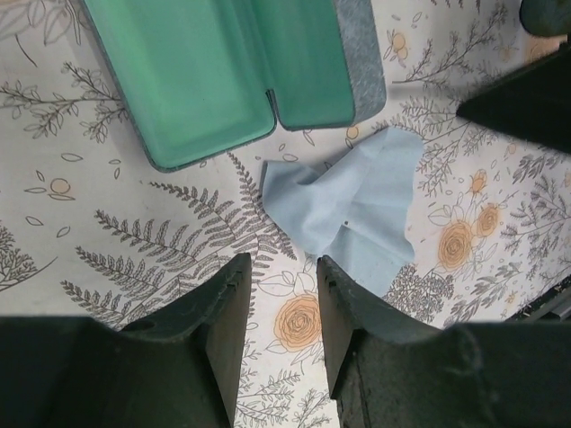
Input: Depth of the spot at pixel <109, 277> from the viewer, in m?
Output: approximately 0.176 meters
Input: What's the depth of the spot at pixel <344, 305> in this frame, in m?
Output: approximately 0.089 meters
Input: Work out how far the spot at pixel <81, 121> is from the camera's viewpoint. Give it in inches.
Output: approximately 6.2 inches
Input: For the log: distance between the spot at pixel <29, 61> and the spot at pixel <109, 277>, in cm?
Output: approximately 10.2 centimeters
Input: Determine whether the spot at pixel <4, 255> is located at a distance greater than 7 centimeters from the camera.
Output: yes
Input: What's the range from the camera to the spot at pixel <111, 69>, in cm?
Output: approximately 16.0 centimeters
